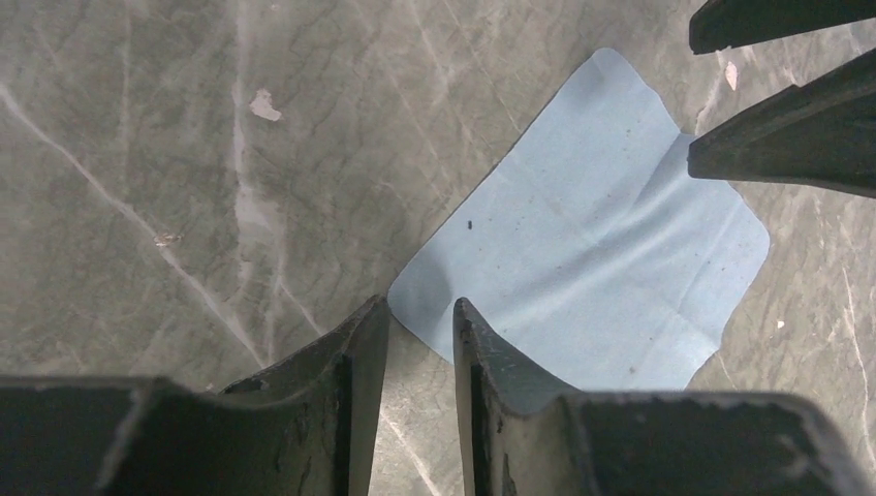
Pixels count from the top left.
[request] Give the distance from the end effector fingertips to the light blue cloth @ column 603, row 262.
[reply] It's 82 mm.
